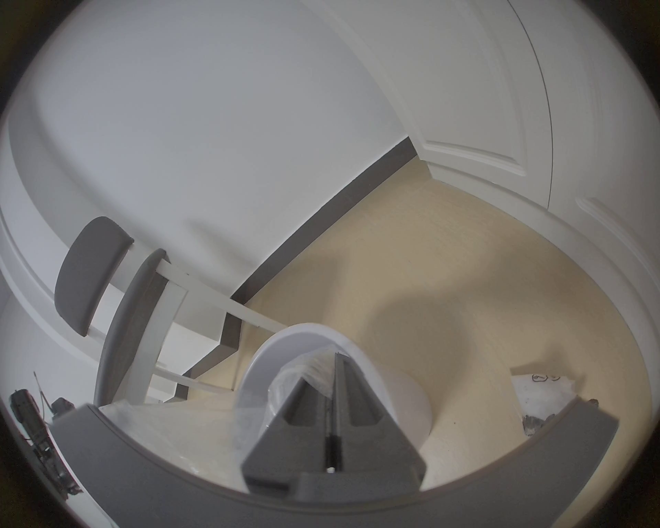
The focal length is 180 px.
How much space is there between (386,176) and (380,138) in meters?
0.16

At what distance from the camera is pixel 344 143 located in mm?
585

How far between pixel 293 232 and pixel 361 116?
0.54 meters

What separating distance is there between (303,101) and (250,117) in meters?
0.19

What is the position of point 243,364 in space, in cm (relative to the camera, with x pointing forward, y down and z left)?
(63.8, 41.9, 36.3)

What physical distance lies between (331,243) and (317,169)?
0.957ft

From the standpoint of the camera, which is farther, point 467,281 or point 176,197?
point 176,197

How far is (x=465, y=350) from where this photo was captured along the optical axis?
24.2 centimetres

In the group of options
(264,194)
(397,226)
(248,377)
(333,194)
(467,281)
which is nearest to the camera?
(248,377)

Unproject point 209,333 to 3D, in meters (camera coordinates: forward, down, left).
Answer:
(0.665, 0.310, 0.538)

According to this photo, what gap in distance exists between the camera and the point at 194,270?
74.9cm

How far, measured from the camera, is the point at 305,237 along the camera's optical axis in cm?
78.8

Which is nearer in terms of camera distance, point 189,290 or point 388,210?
point 189,290

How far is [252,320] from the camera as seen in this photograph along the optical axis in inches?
14.03

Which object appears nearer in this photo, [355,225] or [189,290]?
[189,290]

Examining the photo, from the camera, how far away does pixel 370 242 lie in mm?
558

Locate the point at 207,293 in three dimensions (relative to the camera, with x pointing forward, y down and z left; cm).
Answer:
(29.4, 5.5, 23.4)

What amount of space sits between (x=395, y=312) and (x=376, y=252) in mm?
202

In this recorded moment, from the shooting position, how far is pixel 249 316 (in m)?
0.35

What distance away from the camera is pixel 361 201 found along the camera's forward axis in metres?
0.73

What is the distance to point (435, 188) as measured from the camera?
1.613 feet

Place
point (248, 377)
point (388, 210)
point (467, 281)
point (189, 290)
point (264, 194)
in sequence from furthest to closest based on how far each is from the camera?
point (264, 194), point (388, 210), point (467, 281), point (189, 290), point (248, 377)

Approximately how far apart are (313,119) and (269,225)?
44.5cm
